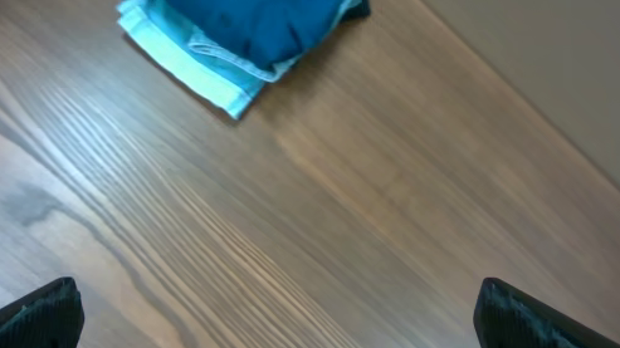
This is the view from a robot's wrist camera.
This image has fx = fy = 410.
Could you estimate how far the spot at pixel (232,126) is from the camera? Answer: 0.524 metres
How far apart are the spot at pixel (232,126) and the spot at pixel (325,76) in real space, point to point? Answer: 0.162 metres
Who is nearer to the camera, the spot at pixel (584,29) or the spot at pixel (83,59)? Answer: The spot at pixel (83,59)
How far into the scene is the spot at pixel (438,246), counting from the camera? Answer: 0.592 metres
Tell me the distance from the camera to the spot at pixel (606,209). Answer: 0.729 metres
